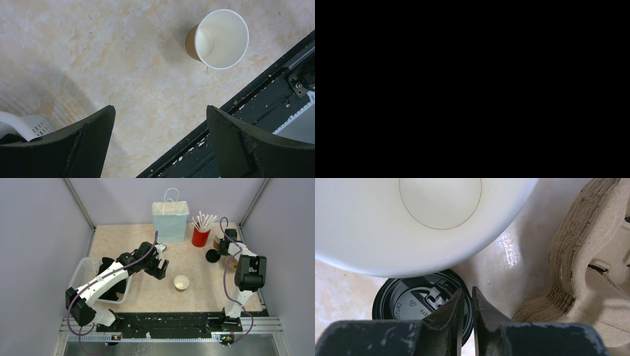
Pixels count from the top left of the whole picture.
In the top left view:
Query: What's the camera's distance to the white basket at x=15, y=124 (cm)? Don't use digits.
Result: Twenty centimetres.
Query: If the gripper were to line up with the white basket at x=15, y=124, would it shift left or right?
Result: Left.
